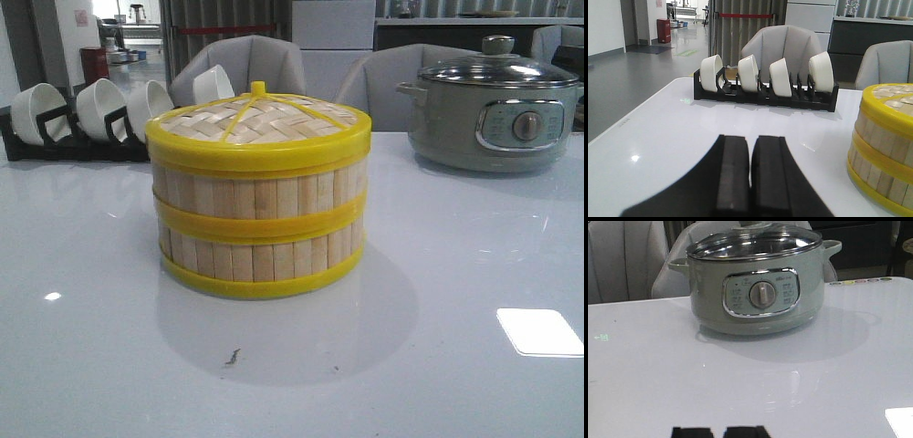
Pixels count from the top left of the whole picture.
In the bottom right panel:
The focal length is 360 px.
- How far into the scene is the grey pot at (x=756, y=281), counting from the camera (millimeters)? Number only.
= 542
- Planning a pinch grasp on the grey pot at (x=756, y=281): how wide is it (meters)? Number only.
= 0.25
